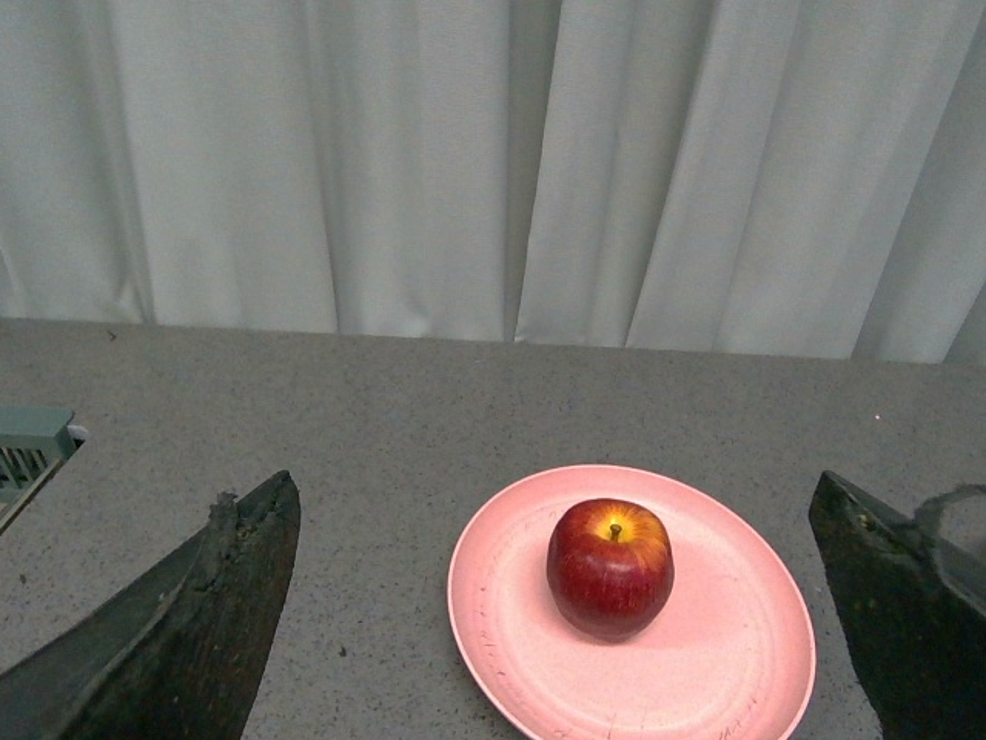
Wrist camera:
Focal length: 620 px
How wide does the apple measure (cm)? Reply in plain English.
The span of the apple from edge to edge is 7 centimetres.
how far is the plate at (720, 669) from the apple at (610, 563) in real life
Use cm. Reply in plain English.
The distance from the apple at (610, 563) to the plate at (720, 669) is 10 centimetres.
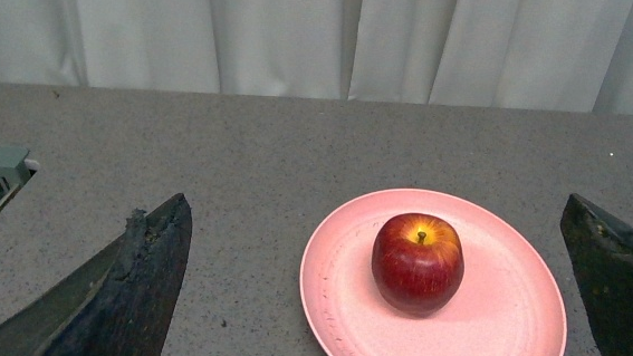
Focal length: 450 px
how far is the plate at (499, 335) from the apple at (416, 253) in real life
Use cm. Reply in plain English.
The distance from the apple at (416, 253) to the plate at (499, 335) is 11 centimetres.
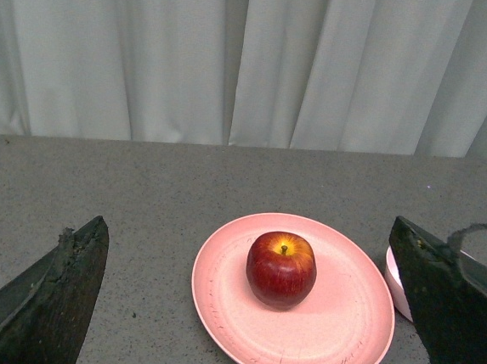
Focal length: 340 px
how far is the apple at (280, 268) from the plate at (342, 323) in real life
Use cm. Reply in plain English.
The distance from the plate at (342, 323) to the apple at (280, 268) is 11 centimetres.
